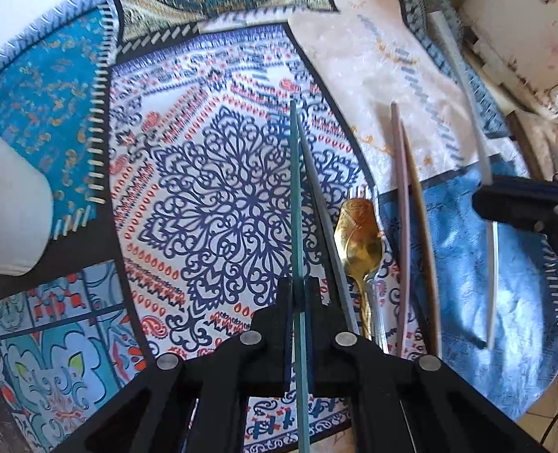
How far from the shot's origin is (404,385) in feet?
0.196

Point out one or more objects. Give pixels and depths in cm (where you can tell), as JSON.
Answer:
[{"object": "gold spoon", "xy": [359, 239], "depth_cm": 15.3}, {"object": "pink chopstick", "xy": [404, 222], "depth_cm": 16.9}, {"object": "brown chopstick", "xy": [424, 261], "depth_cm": 16.7}, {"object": "white cabinet", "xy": [540, 25]}, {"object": "fork", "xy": [376, 313], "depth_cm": 15.3}, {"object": "grey chopstick", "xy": [322, 217], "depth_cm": 16.1}]

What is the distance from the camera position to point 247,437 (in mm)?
128

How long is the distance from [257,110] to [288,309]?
143 mm

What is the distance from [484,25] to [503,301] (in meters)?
0.346

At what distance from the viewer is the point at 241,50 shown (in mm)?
193

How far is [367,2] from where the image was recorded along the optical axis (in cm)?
23.0

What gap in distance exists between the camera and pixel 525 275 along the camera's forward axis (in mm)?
177

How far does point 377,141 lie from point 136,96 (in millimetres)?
189

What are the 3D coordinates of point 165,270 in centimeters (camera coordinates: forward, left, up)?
(14.8, 6.8, -2.6)

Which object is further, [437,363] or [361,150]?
[361,150]

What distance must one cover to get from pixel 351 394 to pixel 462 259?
162 mm

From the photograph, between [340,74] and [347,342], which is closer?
[347,342]

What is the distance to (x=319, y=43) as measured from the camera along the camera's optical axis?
8.03 inches

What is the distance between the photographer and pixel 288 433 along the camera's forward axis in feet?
0.433

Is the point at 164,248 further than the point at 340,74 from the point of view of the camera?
No

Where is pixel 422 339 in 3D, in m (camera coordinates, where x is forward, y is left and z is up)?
(0.154, -0.097, -0.079)

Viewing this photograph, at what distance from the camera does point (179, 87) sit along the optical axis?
0.179 meters
